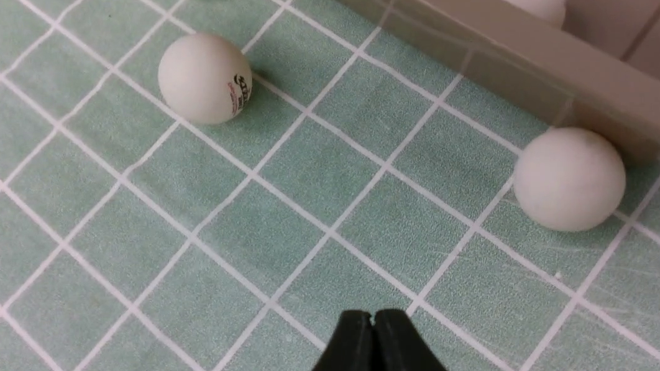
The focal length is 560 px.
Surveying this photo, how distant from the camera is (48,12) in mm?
313

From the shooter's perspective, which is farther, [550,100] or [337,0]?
[337,0]

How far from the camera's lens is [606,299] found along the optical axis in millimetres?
218

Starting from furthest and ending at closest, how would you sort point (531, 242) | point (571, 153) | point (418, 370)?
point (531, 242) > point (571, 153) > point (418, 370)

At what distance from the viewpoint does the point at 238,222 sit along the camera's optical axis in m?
0.254

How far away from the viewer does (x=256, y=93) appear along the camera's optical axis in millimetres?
277

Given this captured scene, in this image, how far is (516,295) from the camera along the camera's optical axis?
224 mm

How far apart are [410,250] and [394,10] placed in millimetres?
102

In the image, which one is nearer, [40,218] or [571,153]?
[571,153]

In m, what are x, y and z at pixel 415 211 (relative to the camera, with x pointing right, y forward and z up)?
(0.037, 0.243, -0.011)

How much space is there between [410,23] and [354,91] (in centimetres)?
4.2

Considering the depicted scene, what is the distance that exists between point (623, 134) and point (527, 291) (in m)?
0.070

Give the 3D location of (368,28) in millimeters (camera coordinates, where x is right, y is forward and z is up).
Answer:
(19, 279, 77)

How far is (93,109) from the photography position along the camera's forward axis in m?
0.287

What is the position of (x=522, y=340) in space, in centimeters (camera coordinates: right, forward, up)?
(7.6, 21.8, -6.1)

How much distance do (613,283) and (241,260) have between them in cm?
15.4

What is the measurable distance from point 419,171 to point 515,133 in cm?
4.5

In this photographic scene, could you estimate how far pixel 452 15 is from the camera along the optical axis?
0.168 m

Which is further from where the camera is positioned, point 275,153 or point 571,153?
point 275,153

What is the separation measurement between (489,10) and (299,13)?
141mm

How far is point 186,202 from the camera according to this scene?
26.2 centimetres

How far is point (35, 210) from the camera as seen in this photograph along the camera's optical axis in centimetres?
27.3

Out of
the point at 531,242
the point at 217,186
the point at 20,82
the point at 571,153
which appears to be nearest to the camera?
the point at 571,153
